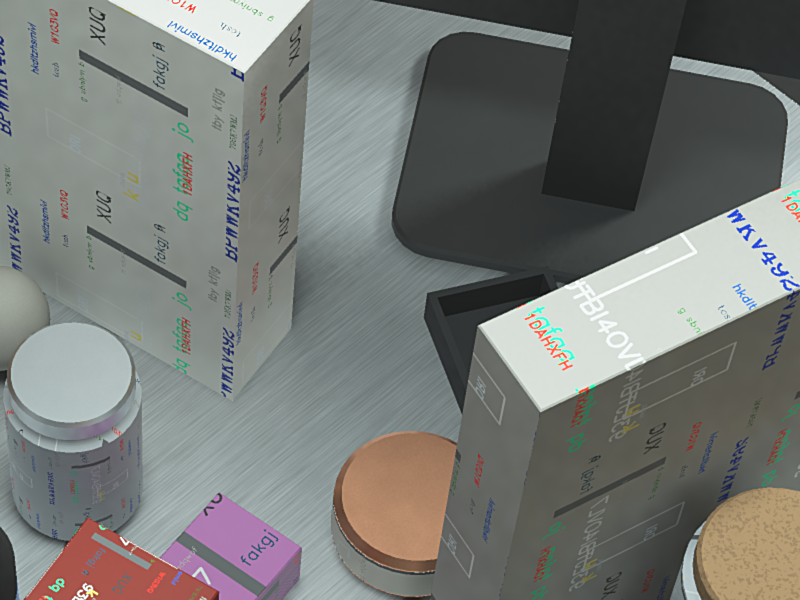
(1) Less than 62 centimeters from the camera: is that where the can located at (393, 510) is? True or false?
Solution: False.
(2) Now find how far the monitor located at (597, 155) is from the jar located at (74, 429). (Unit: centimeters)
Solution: About 36 centimeters apart.
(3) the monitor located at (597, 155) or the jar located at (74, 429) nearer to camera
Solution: It looks like the jar is nearer.
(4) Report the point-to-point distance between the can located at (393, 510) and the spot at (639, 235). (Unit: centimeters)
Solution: Around 25 centimeters, point to point.
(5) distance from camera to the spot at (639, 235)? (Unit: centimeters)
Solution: Estimated at 145 centimeters.
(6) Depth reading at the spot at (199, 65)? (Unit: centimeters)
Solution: 117 centimeters.
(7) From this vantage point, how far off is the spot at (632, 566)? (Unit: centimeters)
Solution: I'd say 124 centimeters.
